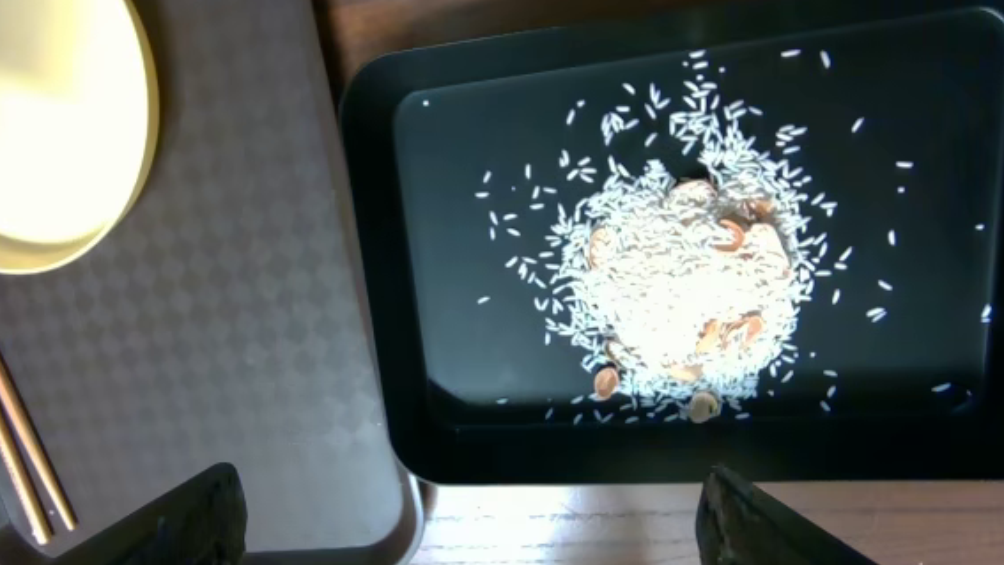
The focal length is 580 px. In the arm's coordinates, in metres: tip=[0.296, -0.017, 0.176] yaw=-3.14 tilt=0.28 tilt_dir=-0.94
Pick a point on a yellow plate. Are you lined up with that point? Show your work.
Yellow plate: at (30, 87)
Spot straight below the gripper: (530, 301)
Error right in the picture: about -0.253 m
Error up in the picture: about 0.101 m
Picture right, in the arm's axes = (cos(yaw), sin(yaw)) = (cos(-3.14), sin(-3.14)) = (-1.000, -0.002)
Picture up, in the arm's axes = (-sin(yaw), cos(yaw)) = (0.002, -1.000)
Move = error right * picture right + error up * picture up = -0.253 * (-1.000, -0.002) + 0.101 * (0.002, -1.000) = (0.253, -0.100) m
New position = tip + move = (0.296, -0.017) + (0.253, -0.100) = (0.549, -0.117) m
Distance to move = sqrt(0.253^2 + (-0.100)^2) = 0.272 m
Lined up (within 0.02 m)? 0.272 >= 0.02, so no
